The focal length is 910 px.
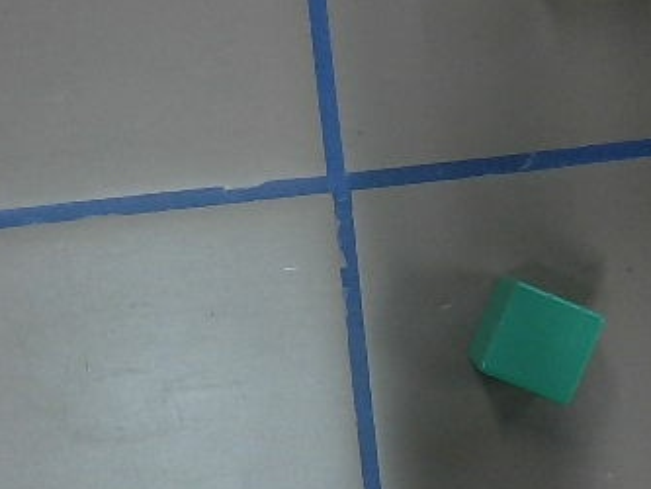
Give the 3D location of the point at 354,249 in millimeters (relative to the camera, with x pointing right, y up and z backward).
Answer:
(16, -3, -497)

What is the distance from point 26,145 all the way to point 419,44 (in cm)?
21.9

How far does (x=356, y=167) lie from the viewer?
0.49m

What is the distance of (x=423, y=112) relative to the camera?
493mm

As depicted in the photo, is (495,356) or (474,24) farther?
(474,24)

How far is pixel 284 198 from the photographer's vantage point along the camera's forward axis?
1.627 ft

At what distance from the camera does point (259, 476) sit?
50.4 cm

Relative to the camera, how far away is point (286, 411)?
50.2 centimetres

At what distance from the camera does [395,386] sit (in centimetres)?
50.0

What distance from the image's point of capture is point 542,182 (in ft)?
1.62

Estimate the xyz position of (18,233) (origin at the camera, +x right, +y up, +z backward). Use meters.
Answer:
(-0.168, 0.006, -0.499)

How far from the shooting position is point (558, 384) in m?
0.45

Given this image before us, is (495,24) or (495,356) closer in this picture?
(495,356)

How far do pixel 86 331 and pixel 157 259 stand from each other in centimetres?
5.7

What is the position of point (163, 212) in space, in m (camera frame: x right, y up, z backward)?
(-0.088, 0.017, -0.497)

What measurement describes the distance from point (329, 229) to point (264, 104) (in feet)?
0.25

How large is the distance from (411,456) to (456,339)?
0.07m

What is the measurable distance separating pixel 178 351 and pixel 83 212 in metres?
0.09

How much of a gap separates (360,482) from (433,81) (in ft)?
0.74

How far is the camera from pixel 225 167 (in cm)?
49.5

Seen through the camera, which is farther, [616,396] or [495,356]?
[616,396]
